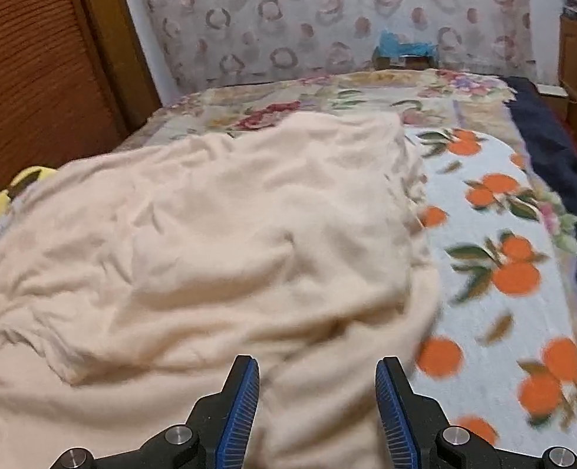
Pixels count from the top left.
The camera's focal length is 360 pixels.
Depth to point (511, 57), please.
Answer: 155.5 cm
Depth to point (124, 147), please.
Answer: 125.2 cm
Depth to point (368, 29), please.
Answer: 174.8 cm
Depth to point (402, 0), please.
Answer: 157.8 cm
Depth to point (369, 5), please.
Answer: 164.9 cm
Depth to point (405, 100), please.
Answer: 108.2 cm
